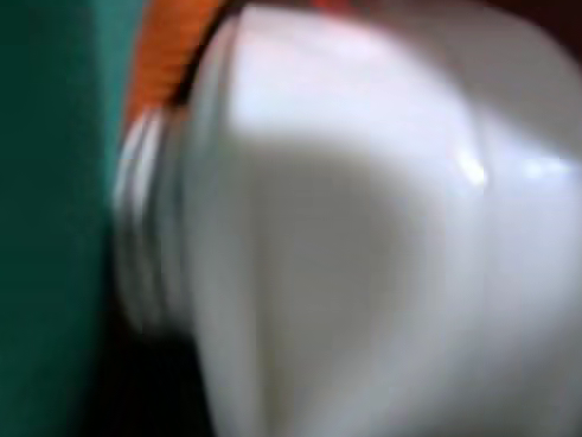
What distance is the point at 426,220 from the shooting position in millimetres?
139

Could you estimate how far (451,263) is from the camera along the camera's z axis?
14.0 cm

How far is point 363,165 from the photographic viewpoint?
14.1cm

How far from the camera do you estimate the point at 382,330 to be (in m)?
0.152

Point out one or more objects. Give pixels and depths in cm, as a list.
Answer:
- white box (389, 253): 14.8 cm

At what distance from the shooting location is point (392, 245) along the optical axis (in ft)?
0.478

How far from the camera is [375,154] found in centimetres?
14.0
